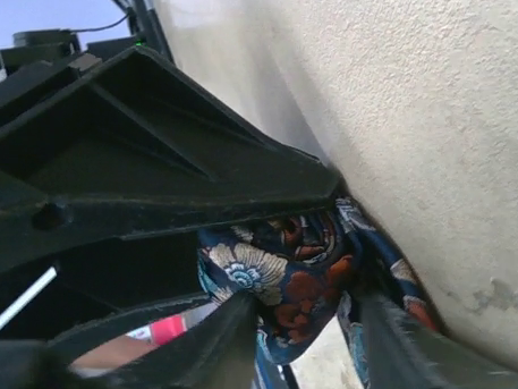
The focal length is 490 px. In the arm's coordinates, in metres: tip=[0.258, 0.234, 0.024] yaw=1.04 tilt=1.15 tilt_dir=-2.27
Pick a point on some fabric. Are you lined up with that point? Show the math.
Fabric: pixel (289, 259)
Where the gripper would land, going straight down: (349, 277)
Offset right in the picture ≈ -0.004 m
Offset up in the picture ≈ 0.011 m
Picture right, in the arm's axes = (cos(yaw), sin(yaw)) = (cos(1.04), sin(1.04)) = (0.506, 0.862)
Picture up, in the arm's axes = (-sin(yaw), cos(yaw)) = (-0.862, 0.506)
Move = offset right * picture right + offset up * picture up = -0.004 * (0.506, 0.862) + 0.011 * (-0.862, 0.506) = (-0.012, 0.002) m
New position = tip + move = (0.258, 0.234) + (-0.012, 0.002) = (0.246, 0.236) m
Distance to move = sqrt((-0.012)^2 + 0.002^2) = 0.012 m
Lined up (within 0.02 m)? 0.012 < 0.02, so yes
